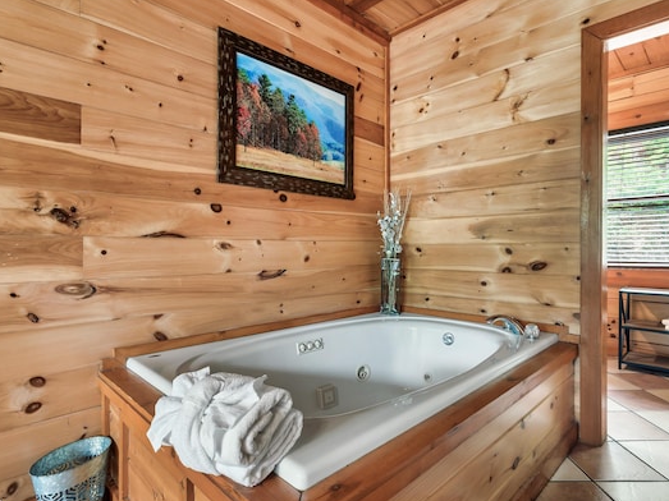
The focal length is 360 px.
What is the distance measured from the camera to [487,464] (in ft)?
3.29

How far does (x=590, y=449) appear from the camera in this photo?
1.58m

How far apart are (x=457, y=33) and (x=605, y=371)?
2.01 m

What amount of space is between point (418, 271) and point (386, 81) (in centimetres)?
132

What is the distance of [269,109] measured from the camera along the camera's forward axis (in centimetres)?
183

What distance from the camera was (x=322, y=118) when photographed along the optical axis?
81.6 inches

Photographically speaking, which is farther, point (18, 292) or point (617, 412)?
point (617, 412)

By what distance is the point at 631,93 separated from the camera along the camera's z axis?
3.02 metres

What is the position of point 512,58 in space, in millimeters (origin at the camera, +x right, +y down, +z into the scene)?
(958, -1032, 1896)

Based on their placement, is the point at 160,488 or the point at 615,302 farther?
the point at 615,302

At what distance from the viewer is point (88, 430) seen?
53.3 inches

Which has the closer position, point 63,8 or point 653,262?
point 63,8

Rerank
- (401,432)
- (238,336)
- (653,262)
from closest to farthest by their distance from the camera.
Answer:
(401,432) < (238,336) < (653,262)

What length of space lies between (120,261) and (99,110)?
1.84ft

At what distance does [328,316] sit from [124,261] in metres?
1.05

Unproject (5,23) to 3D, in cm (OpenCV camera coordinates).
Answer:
(-105, -73, 124)

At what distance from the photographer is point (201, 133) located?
1.63 meters

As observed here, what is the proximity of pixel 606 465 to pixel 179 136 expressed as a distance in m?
2.31

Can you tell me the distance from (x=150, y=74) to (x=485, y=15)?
5.81 ft

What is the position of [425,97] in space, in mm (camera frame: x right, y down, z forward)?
(583, -969, 2272)

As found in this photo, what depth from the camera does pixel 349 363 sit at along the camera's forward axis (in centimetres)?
182

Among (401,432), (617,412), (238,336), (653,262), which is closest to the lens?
(401,432)

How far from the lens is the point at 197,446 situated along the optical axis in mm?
703
